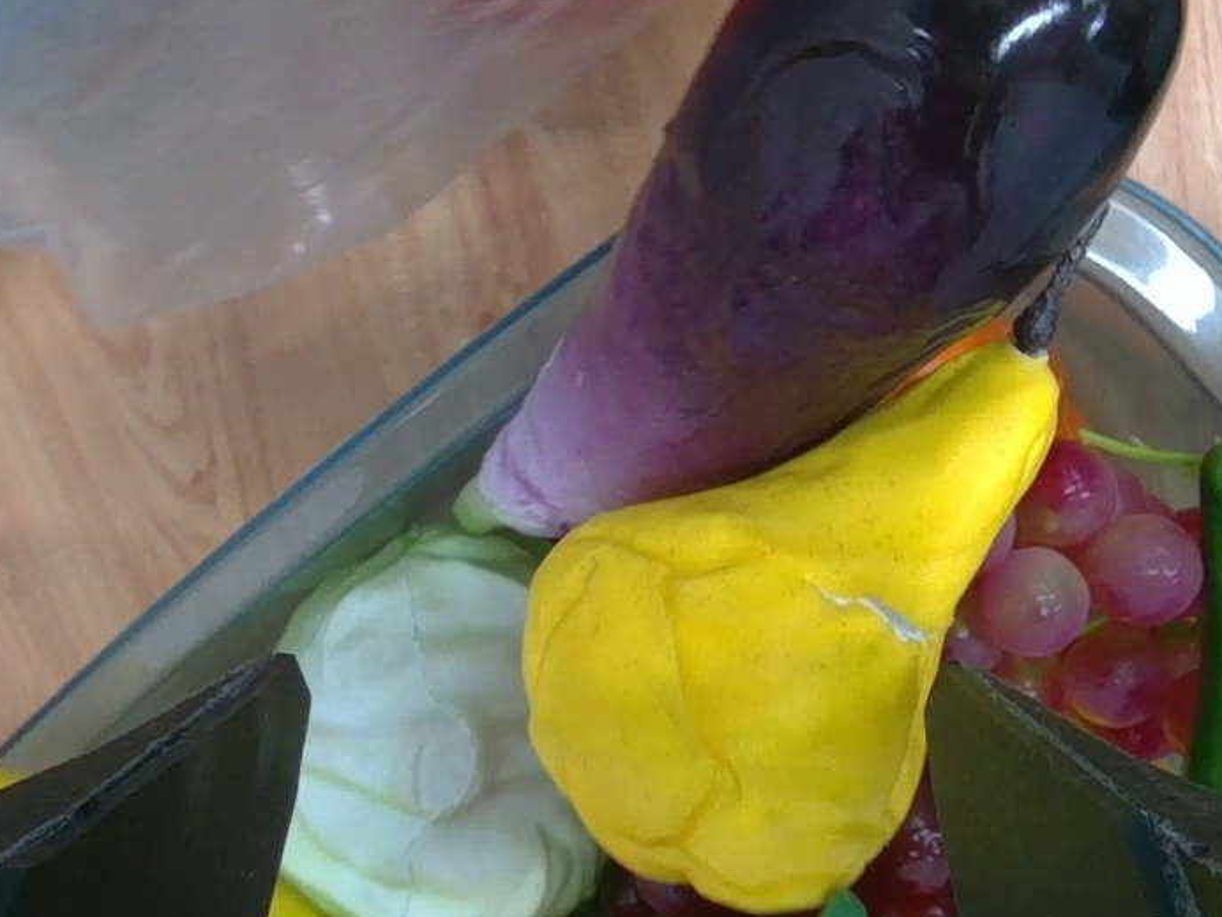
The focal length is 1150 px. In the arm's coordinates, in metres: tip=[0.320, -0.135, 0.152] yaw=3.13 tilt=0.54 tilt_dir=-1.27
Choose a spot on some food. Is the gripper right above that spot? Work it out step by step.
Food: pixel (753, 652)
Where the gripper would land: (626, 684)
Offset right in the image: about 0.016 m
Offset up in the image: about 0.006 m
Image right, in the arm's axes = (cos(yaw), sin(yaw)) = (cos(3.13), sin(3.13)) = (-1.000, 0.012)
Image up, in the arm's axes = (-sin(yaw), cos(yaw)) = (-0.012, -1.000)
Move = offset right * image right + offset up * image up = 0.016 * (-1.000, 0.012) + 0.006 * (-0.012, -1.000) = (-0.016, -0.006) m
Target = tip + move = (0.320, -0.135) + (-0.016, -0.006) = (0.304, -0.141) m
Distance to move = sqrt((-0.016)^2 + (-0.006)^2) = 0.017 m
Lined up (within 0.02 m)? 0.017 < 0.02, so yes
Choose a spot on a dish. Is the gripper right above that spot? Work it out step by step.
Dish: pixel (262, 573)
Where the gripper would land: (626, 684)
Offset right in the image: about -0.087 m
Offset up in the image: about -0.016 m (measured parallel to the ground, though from here the point appears above the landing spot)
Image right, in the arm's axes = (cos(yaw), sin(yaw)) = (cos(3.13), sin(3.13)) = (-1.000, 0.012)
Image up, in the arm's axes = (-sin(yaw), cos(yaw)) = (-0.012, -1.000)
Move = offset right * image right + offset up * image up = -0.087 * (-1.000, 0.012) + (-0.016) * (-0.012, -1.000) = (0.087, 0.015) m
Target = tip + move = (0.320, -0.135) + (0.087, 0.015) = (0.407, -0.120) m
Distance to move = sqrt(0.087^2 + 0.015^2) = 0.088 m
Lined up (within 0.02 m)? 0.088 >= 0.02, so no
